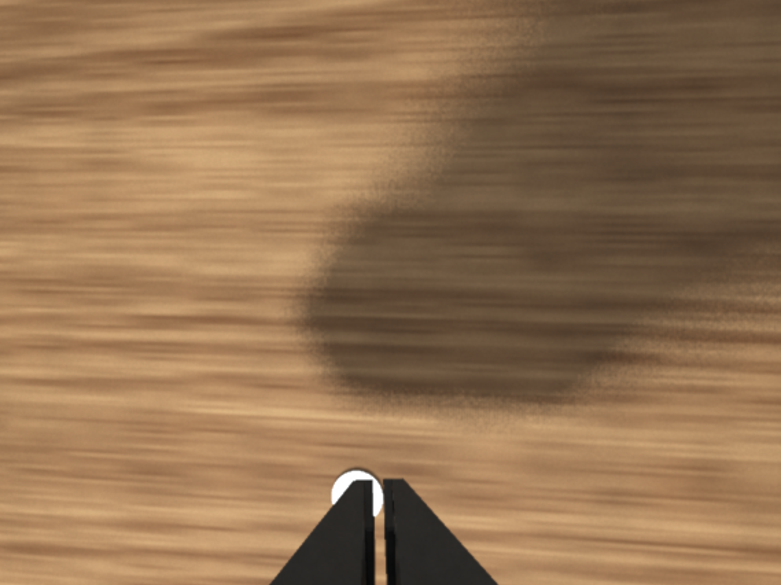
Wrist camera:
wrist-cam gripper alignment to the spot at <645, 7> ... 0.10 metres right, then 0.14 metres up
depth at the spot at <645, 7> ... 0.18 metres
distance, fingertips to the spot at <133, 496> ... 0.12 metres
three-part TCP move to the spot at <389, 253> ... 0.01 metres right, then 0.05 metres up, then 0.07 metres forward
